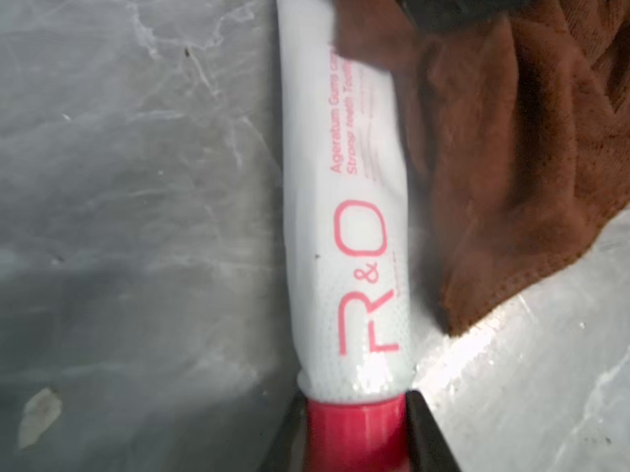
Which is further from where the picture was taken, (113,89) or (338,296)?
(113,89)

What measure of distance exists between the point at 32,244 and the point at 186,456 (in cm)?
7.1

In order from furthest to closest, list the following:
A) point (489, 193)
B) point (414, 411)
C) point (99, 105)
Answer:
1. point (99, 105)
2. point (489, 193)
3. point (414, 411)

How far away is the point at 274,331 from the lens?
0.106 metres

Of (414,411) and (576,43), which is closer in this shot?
(414,411)

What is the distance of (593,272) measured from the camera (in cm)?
11.1

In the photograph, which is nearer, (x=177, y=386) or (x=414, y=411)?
(x=414, y=411)

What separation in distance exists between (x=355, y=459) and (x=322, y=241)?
47 mm

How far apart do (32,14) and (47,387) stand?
109 millimetres

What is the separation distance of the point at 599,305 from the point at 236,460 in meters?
0.130

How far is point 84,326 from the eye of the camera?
10.6 centimetres

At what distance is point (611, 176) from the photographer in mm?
105

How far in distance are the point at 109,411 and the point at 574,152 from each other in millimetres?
152

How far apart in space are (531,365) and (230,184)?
0.116m

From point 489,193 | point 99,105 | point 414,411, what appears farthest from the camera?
point 99,105

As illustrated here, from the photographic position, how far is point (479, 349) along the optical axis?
106mm

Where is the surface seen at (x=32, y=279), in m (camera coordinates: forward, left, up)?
(0.108, 0.077, -0.011)

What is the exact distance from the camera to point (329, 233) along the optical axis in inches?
3.50

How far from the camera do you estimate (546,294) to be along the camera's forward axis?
110 millimetres

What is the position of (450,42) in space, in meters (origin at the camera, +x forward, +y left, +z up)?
(0.093, -0.041, 0.055)

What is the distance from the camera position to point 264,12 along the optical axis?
123mm

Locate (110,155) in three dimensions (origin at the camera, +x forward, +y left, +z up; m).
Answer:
(0.114, 0.062, 0.024)

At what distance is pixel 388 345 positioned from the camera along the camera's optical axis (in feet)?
0.269
